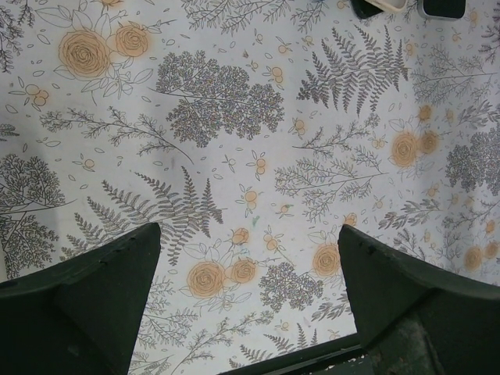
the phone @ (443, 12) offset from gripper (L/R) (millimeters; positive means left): -236
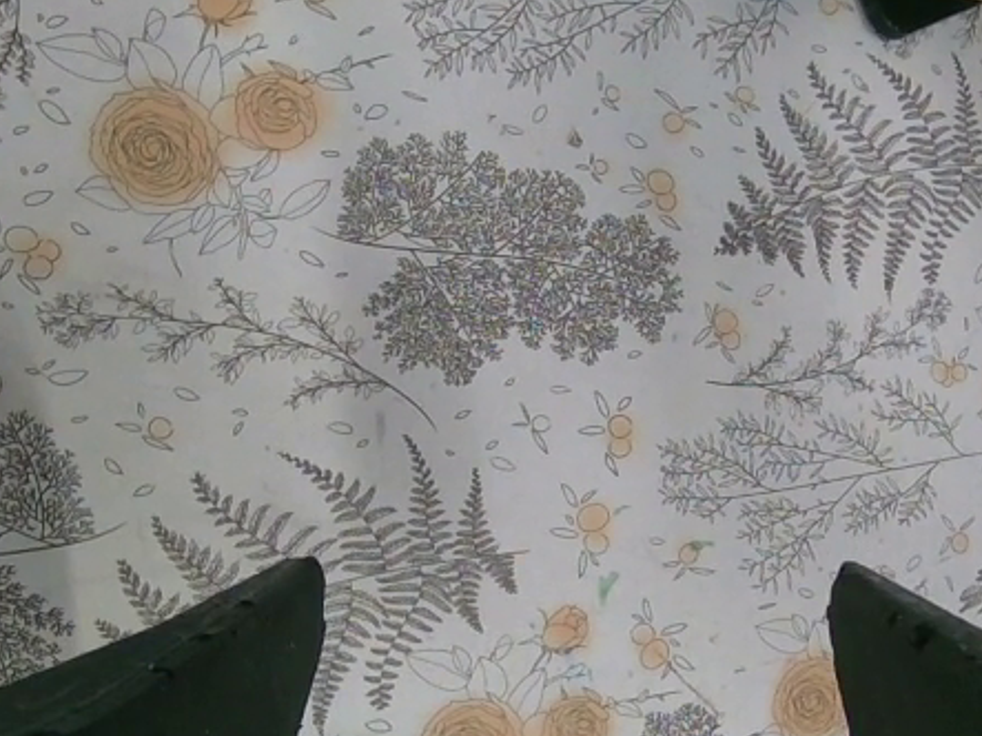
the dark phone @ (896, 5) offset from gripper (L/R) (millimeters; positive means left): -129
